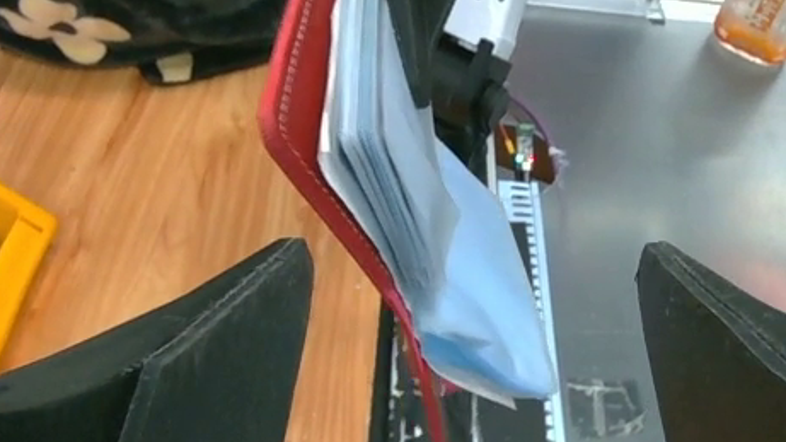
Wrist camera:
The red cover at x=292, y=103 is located 1.8 inches from the end effector's fingertips.
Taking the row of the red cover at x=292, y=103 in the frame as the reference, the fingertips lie below it.
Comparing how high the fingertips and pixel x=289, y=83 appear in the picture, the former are lower.
